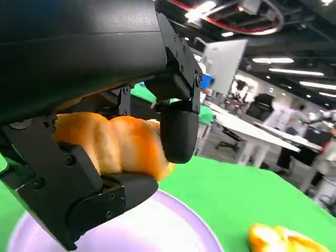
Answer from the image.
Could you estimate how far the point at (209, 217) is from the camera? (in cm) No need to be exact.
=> 32 cm or so.
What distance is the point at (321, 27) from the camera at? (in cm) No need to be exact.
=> Close to 405 cm.
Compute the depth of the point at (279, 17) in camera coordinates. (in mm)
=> Roughly 4479 mm.
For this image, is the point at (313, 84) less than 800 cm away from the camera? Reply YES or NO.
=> YES
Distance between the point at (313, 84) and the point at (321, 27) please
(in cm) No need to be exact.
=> 170 cm
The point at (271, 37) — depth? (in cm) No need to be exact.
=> Close to 529 cm.
